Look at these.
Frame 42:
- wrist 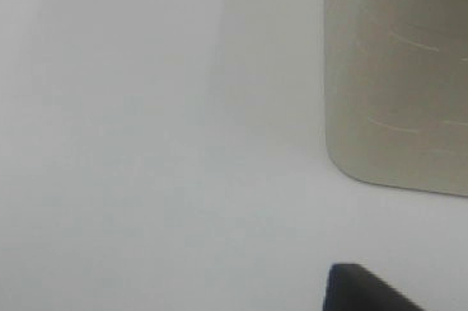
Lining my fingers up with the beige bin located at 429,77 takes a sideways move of 0.156 m to the right.
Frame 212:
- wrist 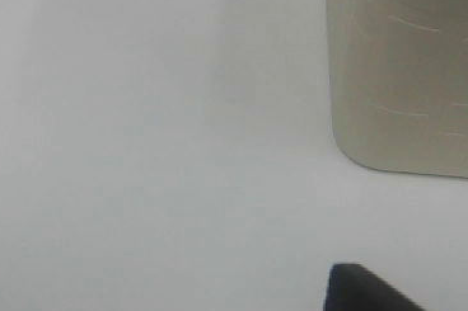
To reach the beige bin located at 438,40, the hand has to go right.
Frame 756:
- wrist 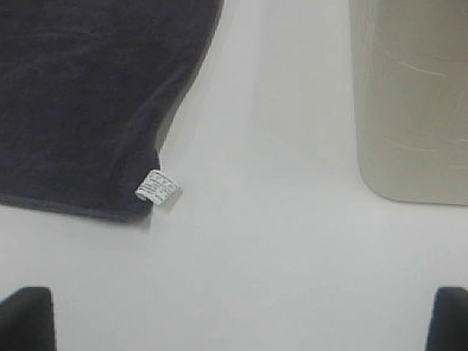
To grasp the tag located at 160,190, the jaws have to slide left.
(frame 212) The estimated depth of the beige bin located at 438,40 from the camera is 0.324 m.
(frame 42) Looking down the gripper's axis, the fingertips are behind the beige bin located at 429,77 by 0.226 m.
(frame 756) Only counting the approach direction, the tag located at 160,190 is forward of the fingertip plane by 0.299 m.
